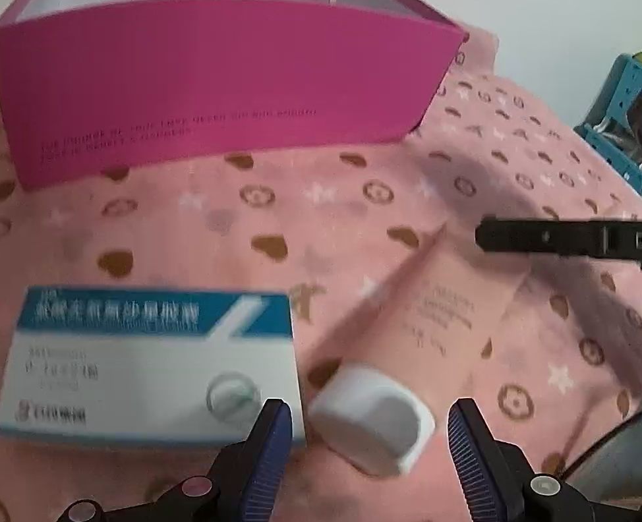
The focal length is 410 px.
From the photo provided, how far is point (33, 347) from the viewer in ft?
0.405

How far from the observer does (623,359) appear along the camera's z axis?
206mm

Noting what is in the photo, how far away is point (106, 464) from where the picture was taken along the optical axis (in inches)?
4.68

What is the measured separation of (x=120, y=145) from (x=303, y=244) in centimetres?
12.5

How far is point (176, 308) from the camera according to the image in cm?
15.0

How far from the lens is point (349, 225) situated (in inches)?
9.06

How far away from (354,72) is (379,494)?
0.765 ft

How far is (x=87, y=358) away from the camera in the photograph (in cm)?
12.7

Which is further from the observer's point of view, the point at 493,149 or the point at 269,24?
the point at 493,149

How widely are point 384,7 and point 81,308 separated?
1.070 ft

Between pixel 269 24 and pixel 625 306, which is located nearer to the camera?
pixel 269 24

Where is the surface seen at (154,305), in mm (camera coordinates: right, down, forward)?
(-65, 16, 149)

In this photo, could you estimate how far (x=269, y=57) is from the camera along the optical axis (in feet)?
0.685

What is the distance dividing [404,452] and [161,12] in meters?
0.218

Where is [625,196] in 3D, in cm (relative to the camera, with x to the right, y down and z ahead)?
(35.7, -8.9, 38.1)

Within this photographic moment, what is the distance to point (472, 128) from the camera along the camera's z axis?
0.367 m

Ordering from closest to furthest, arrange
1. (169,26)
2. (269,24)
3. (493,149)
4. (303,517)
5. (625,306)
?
(303,517)
(169,26)
(269,24)
(625,306)
(493,149)

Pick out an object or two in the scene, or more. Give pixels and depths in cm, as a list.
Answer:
- pink tube [434, 309]: 16.7 cm
- magenta box [223, 79]: 20.9 cm
